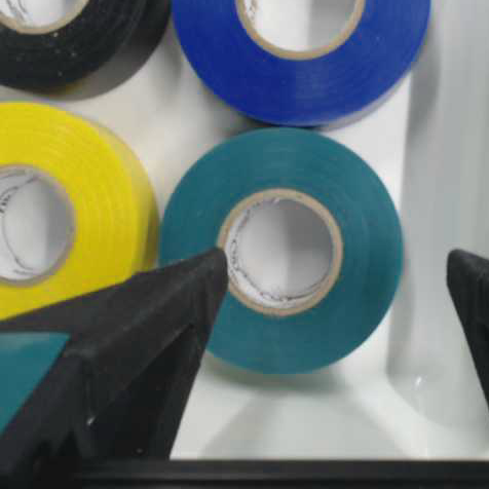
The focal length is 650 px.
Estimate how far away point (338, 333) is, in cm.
19.0
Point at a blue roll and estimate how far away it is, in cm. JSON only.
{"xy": [286, 88], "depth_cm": 18.8}
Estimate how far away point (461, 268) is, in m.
0.155
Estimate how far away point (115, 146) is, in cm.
19.9
